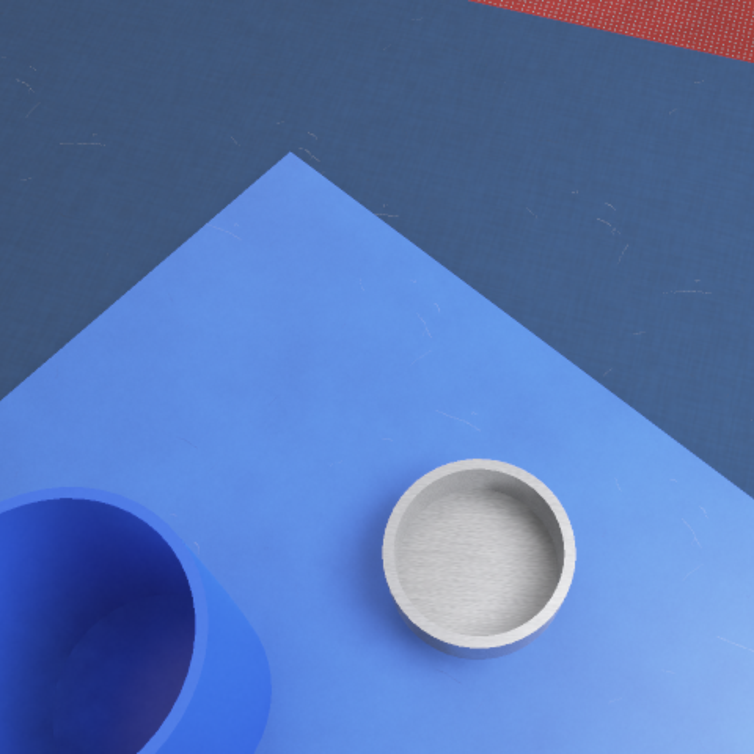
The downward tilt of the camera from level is 65°.
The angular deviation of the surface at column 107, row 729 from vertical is 90°.
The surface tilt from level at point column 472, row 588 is 0°.
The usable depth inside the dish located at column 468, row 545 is 28 mm.
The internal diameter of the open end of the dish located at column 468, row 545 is 74 mm.
